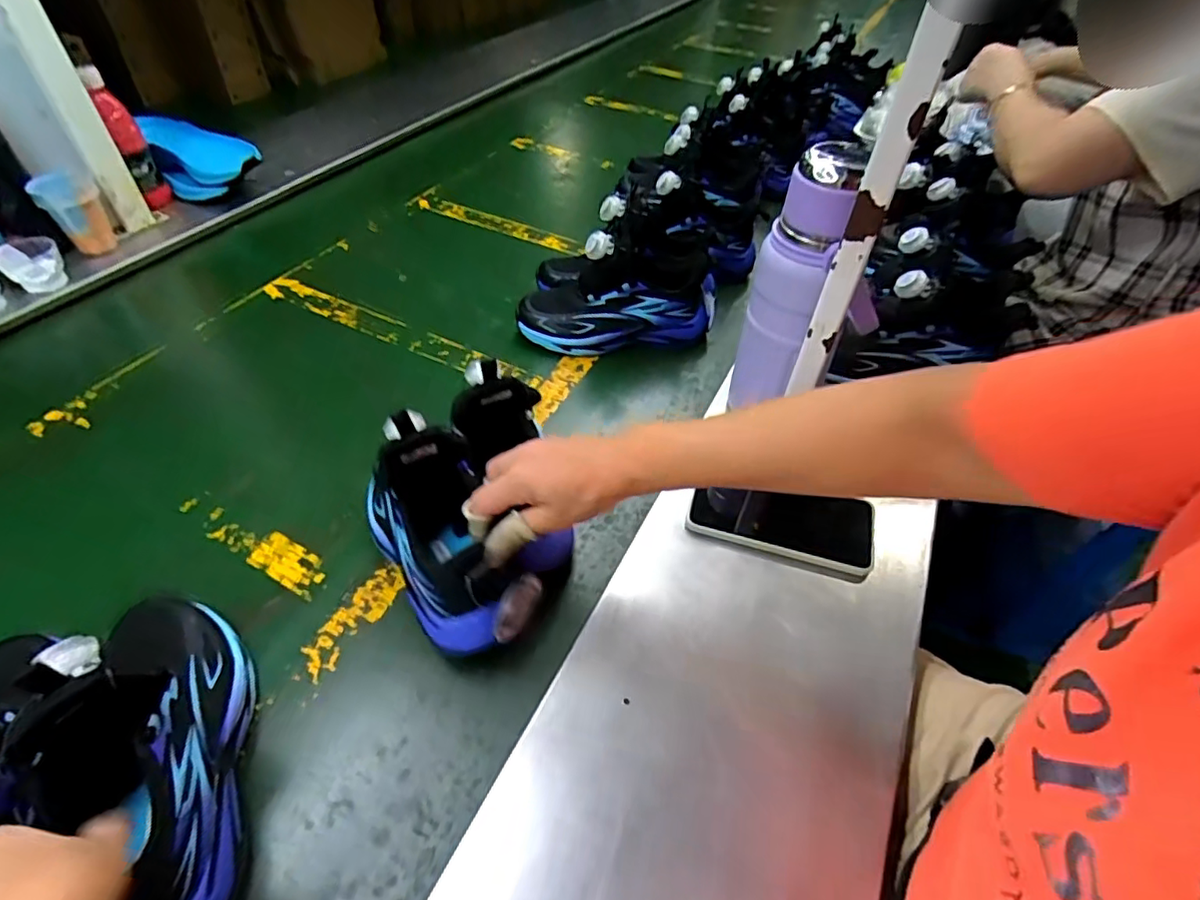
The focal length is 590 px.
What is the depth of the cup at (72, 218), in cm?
77.8
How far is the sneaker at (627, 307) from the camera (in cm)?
71.1
